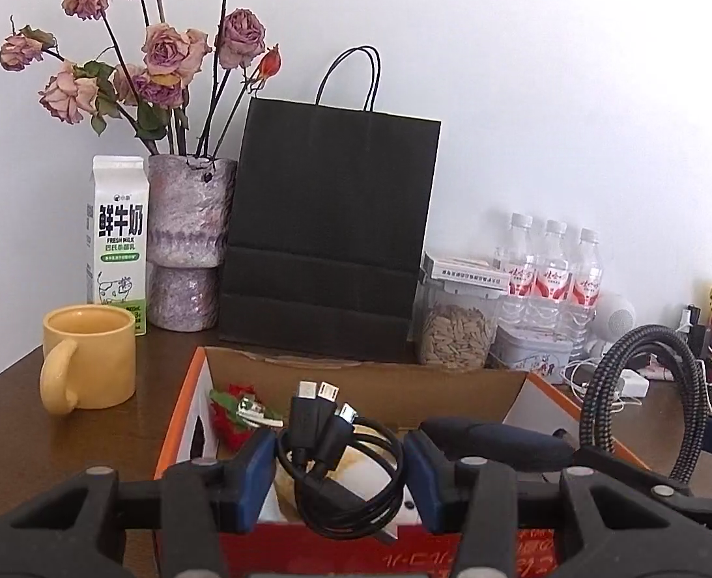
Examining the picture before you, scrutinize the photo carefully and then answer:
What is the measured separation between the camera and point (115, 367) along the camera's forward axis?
1.340 ft

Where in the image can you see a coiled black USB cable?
[344,487]

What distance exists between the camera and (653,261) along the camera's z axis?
2.501 ft

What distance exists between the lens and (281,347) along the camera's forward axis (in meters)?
0.646

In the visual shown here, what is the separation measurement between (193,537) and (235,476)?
0.105 feet

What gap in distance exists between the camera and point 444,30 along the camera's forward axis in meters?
0.673

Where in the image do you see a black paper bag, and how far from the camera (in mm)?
(331, 225), 623 mm

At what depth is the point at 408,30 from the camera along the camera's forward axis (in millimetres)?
672

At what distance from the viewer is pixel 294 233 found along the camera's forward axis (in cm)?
62.3

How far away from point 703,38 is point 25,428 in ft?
3.920

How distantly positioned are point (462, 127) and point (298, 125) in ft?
0.856

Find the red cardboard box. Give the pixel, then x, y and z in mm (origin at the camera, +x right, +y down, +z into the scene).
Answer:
(178, 440), at (-106, 89, 266)

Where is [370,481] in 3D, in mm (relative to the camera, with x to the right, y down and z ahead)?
(10, 122, 290)

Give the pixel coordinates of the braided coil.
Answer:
(647, 387)

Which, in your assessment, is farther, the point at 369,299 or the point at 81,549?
the point at 369,299

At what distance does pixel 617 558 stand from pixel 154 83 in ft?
1.861

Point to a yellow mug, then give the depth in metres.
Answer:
(90,364), 0.387 metres

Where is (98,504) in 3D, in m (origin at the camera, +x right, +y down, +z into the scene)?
(-0.047, 0.039, 0.074)

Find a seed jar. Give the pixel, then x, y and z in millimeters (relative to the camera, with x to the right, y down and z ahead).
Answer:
(458, 315), at (138, 35, 647)

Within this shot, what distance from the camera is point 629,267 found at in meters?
0.763

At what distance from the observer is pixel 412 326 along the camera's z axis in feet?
2.249

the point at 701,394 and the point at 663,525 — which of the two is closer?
the point at 663,525

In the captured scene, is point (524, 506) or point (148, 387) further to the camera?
point (148, 387)
